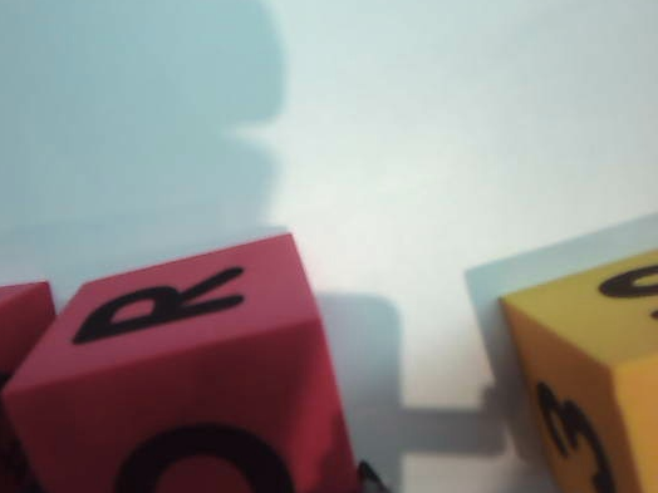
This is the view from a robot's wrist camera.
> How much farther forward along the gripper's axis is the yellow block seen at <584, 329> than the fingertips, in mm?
23
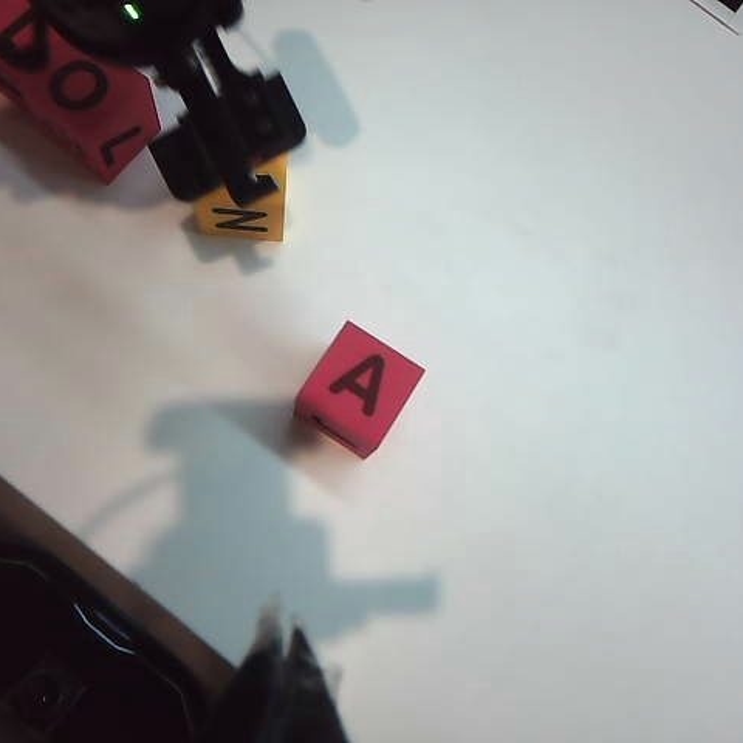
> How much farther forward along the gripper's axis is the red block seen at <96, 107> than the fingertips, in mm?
343
